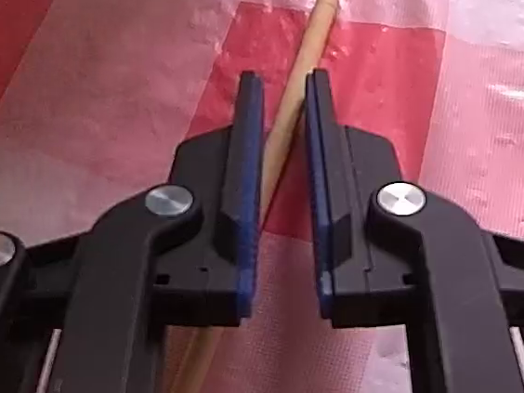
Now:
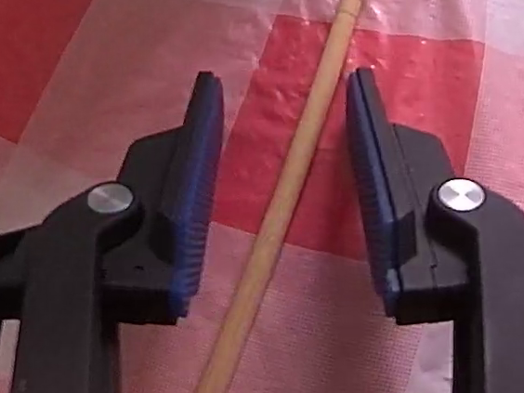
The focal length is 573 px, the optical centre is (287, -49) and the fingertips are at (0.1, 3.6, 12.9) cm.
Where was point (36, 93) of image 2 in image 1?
[5, 78]
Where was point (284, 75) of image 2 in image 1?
[246, 61]
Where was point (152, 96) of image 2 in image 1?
[117, 80]
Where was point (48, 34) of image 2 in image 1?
[18, 20]
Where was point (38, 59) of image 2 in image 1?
[8, 45]
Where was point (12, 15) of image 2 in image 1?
out of view
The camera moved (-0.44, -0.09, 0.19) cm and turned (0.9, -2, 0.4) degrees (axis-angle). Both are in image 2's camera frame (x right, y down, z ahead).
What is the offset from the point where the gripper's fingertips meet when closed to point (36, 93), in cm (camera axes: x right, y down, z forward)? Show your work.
In image 1: (5, 78)
Lens distortion: too large to triangulate
Depth by eye ≈ 14.3 cm
Right of the camera ≈ -6.9 cm
Down from the camera ≈ 3.9 cm
Offset = (right, down, depth) − fingertips = (-6.9, 3.9, 14.3) − (0.1, 3.6, 12.9) = (-7.0, 0.3, 1.4) cm
If I closed now, would that point be between the fingertips? no
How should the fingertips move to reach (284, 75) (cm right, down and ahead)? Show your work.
In image 1: (246, 61)
Lens distortion: small
Corrected for the turn = (246, 61) rotated by (-0.9, 2, -0.4) degrees = (267, 70)
Shift in x = 267 − 284 = -17 px
Pixels from centre = 267 − 287 = -20 px
Depth = (focal length × move right − pixels from centre × move ahead) ÷ shift = (573 × (-0.44) − (-20) × 0.19) ÷ (-17) = (-252.12 − (-3.8)) ÷ (-17) = -248.32 ÷ (-17) = 14.6 cm
Right of the camera = (x − centre x) × depth ÷ focal length = (284 − 287) × 14.6 ÷ 573 = -0.1 cm
Down from the camera = (y − centre y) × depth ÷ focal length = (75 − (-49)) × 14.6 ÷ 573 = 3.2 cm
Offset = (right, down, depth) − fingertips = (-0.1, 3.2, 14.6) − (0.1, 3.6, 12.9) = (-0.2, -0.4, 1.7) cm
If I closed now, would that point be between the fingertips? no
